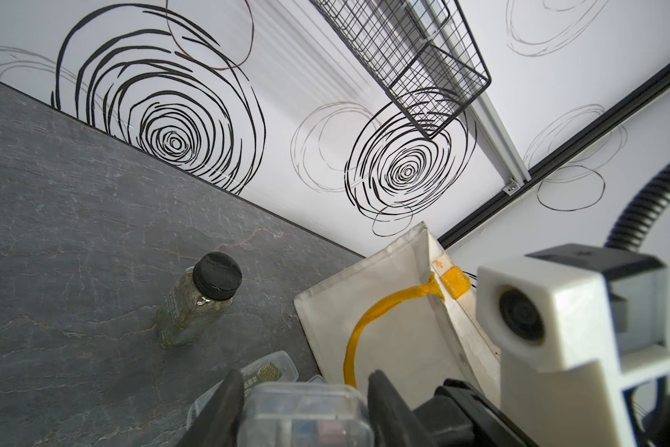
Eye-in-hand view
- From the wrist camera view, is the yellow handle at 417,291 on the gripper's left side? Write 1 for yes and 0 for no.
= 0
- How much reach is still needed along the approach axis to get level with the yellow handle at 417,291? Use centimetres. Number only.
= 16.9
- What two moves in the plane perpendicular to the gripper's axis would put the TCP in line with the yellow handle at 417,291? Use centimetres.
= right by 12.5, down by 9.9
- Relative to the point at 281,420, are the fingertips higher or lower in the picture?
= higher
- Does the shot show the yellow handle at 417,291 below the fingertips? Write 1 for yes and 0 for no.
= 0
